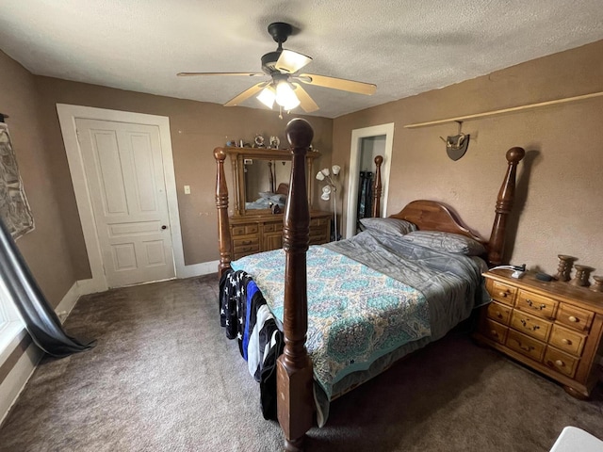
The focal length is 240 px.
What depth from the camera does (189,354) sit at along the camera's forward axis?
6.51 ft

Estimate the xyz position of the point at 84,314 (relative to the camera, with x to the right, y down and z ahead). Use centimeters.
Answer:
(-223, 90, 250)

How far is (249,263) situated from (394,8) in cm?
202

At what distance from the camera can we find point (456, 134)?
8.29ft

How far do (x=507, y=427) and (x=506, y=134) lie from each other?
7.29ft

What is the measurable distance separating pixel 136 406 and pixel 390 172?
335cm

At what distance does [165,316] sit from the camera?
8.16 feet

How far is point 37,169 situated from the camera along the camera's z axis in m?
2.29

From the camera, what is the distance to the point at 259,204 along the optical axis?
360 cm

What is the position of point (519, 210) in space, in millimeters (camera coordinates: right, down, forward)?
(1900, -135, 2119)

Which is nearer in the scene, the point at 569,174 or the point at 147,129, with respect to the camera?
the point at 569,174

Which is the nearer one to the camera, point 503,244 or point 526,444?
point 526,444

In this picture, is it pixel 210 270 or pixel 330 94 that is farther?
pixel 210 270

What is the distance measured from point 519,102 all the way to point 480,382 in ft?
7.45

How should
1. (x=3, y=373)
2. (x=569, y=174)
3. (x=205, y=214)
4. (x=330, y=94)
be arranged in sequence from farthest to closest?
1. (x=205, y=214)
2. (x=330, y=94)
3. (x=569, y=174)
4. (x=3, y=373)

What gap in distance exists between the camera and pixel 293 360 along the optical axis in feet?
3.84

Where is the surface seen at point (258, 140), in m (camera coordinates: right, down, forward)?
(-0.61, -1.21, 3.45)

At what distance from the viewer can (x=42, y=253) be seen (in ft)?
7.23

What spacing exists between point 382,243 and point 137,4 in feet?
8.85

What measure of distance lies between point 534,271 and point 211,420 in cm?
269

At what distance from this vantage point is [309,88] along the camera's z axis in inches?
106

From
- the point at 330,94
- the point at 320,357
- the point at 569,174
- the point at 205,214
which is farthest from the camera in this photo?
the point at 205,214

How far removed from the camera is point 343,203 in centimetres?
413
